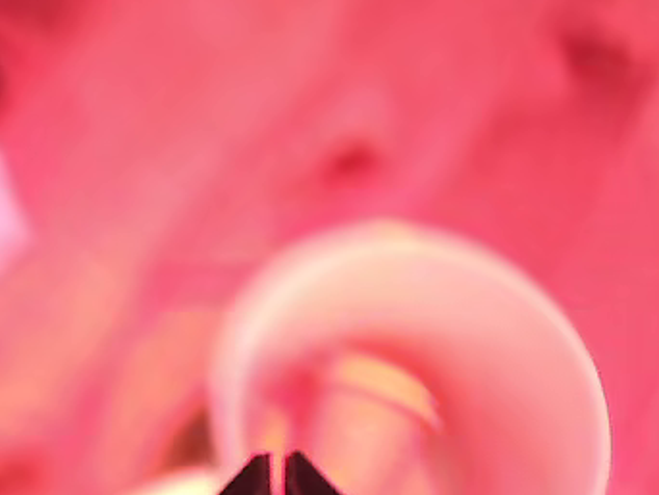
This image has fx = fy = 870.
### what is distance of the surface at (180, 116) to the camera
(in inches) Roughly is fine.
12 in, roughly.

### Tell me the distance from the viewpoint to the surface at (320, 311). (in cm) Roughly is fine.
Somewhere near 21 cm.

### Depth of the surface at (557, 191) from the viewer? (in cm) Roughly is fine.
Looks like 31 cm.

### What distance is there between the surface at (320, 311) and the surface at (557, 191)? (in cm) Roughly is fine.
approx 14 cm

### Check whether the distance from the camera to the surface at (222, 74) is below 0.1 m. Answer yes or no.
no

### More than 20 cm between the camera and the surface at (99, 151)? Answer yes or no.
yes

